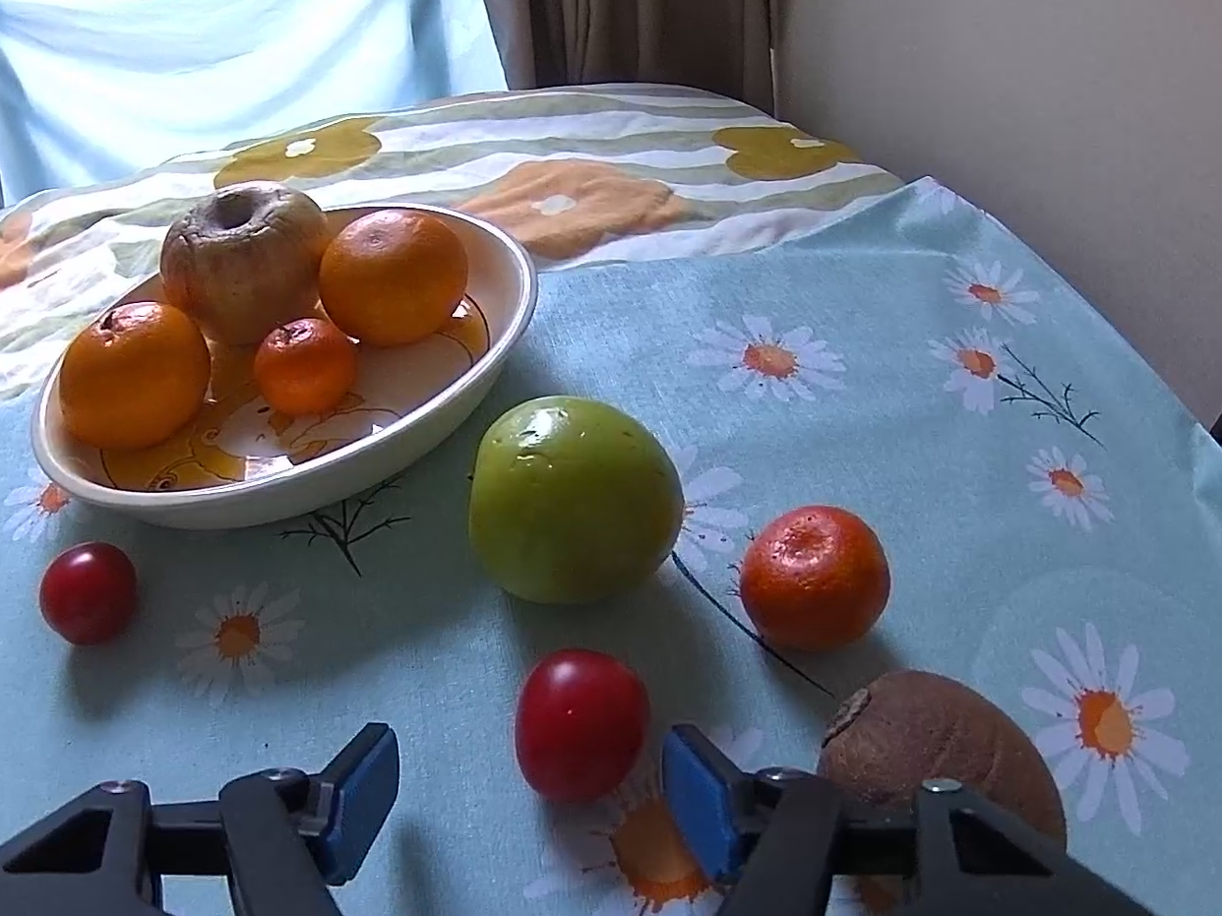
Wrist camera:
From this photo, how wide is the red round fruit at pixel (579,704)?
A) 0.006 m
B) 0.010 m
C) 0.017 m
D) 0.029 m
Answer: D
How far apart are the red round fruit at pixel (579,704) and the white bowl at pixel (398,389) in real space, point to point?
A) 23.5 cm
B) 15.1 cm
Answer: B
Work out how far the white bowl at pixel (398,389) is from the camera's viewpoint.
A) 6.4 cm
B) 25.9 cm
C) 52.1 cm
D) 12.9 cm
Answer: B
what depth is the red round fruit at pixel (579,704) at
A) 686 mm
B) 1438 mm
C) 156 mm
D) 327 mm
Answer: C
